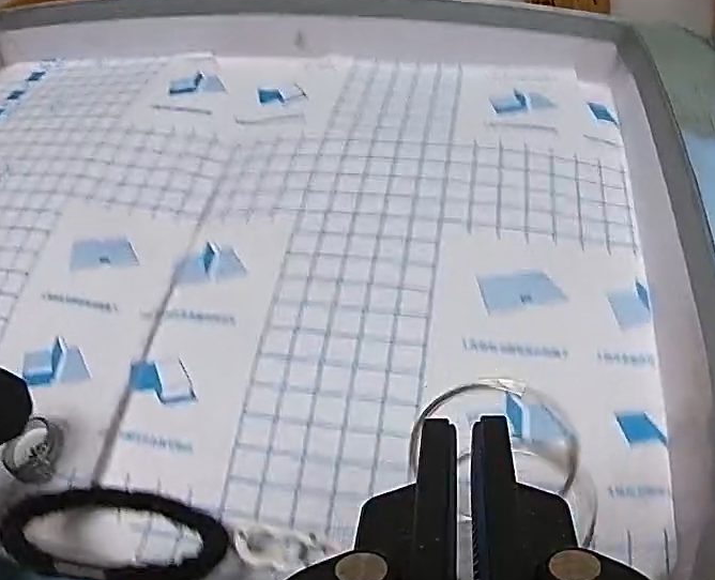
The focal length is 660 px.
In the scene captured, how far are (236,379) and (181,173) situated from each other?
0.098 m

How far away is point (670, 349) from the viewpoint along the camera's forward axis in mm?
176

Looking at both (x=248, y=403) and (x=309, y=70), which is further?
(x=309, y=70)

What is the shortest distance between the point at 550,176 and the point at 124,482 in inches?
7.01

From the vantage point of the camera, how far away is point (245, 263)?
217 mm

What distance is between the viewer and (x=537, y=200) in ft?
0.740

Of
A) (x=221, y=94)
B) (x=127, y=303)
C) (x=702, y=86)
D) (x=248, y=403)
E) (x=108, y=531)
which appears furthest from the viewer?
(x=702, y=86)

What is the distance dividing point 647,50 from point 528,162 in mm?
75

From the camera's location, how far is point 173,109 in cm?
27.6

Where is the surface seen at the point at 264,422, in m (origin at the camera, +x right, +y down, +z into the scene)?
(-0.026, 0.036, 0.179)

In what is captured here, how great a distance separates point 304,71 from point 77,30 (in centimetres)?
13.5

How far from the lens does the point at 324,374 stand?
18.8 centimetres

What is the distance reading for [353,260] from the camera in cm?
21.4

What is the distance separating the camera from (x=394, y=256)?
21.4cm

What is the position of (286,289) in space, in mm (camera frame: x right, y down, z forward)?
(-23, 0, 209)

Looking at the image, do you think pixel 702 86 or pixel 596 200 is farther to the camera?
pixel 702 86

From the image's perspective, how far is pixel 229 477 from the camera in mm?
170

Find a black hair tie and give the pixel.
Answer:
[113, 539]
